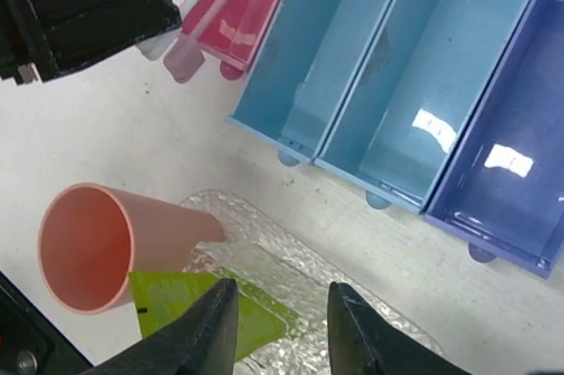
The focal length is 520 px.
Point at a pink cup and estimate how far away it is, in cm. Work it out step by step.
Pixel: (103, 233)
Edges: (45, 278), (166, 203)
Span in the image = √((166 - 45)² + (278 - 203)²) = 142 px
Actual span ≈ 9.8 cm
Distance from the camera = focal length × actual span / span in the image = 520 × 9.8 / 142 = 35.9 cm
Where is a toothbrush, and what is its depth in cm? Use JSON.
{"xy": [155, 47], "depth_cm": 30.3}
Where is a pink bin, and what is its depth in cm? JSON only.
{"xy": [233, 35], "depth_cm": 42.8}
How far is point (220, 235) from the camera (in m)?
0.438
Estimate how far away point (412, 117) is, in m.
0.372
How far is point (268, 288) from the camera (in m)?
0.349
